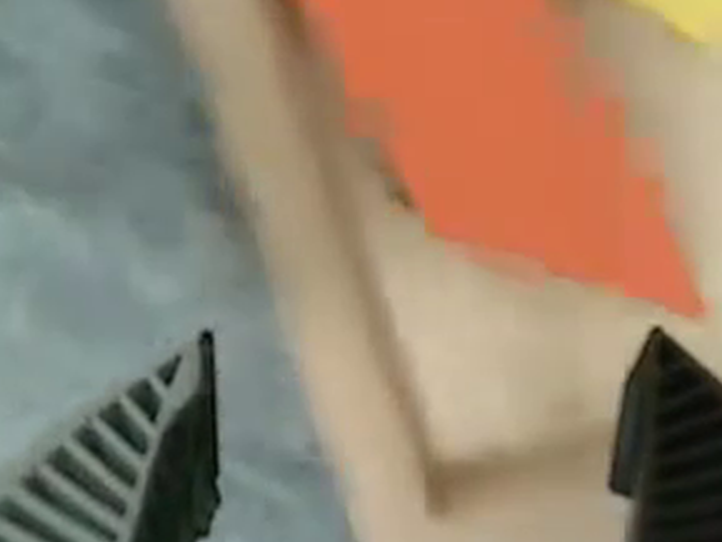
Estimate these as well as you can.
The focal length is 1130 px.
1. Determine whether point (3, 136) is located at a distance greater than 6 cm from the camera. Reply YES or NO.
YES
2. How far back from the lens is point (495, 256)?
14.2 cm
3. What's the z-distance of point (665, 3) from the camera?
12.8 cm
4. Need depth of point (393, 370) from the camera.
14.4 cm
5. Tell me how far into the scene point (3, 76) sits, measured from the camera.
13.7 cm
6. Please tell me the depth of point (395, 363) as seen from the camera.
14.5 cm
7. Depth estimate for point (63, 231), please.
14.2 cm
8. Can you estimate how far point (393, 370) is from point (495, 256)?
2.0 cm
